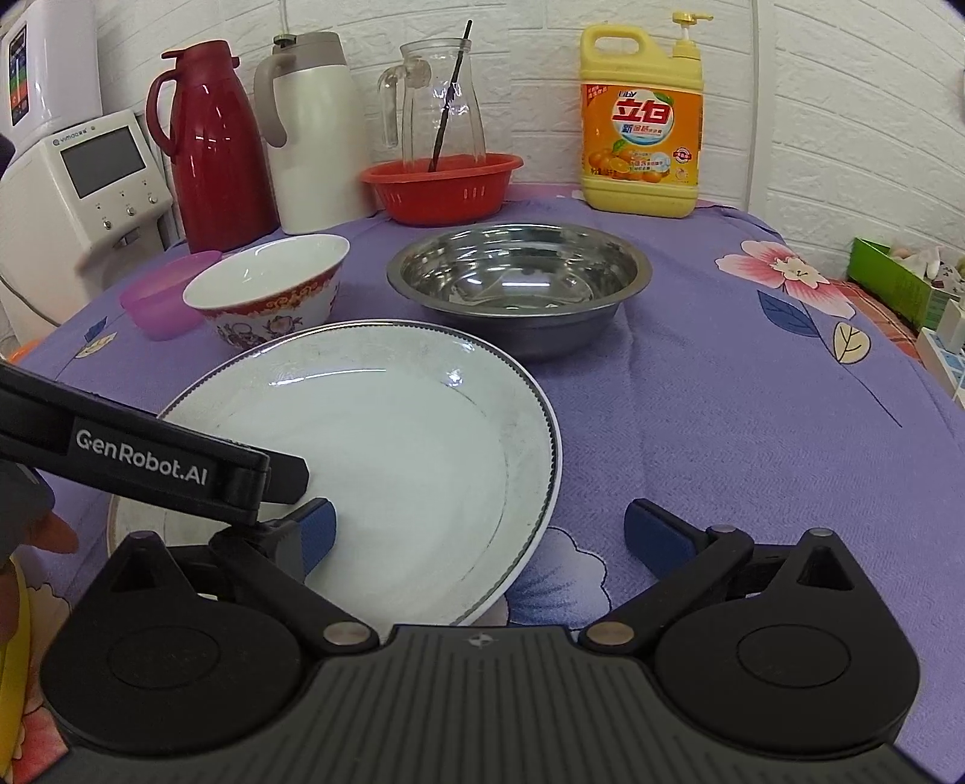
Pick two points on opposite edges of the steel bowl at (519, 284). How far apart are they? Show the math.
True size ≈ 11.7 cm
Edges: (398, 291), (640, 291)
Size in the image = 640 - 398 = 242 px
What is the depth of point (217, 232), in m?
0.484
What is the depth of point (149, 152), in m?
0.537
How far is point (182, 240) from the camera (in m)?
0.584
